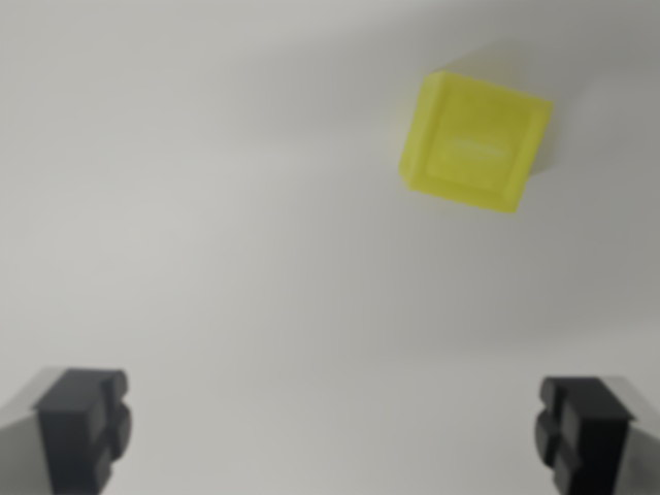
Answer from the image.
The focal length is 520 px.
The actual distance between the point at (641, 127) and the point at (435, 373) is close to 188 mm.
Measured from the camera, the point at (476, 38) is 281 mm away.
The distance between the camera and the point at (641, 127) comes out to 294 mm.
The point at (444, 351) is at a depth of 331 mm.
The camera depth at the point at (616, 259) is 315 mm.
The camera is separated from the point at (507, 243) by 313 mm.
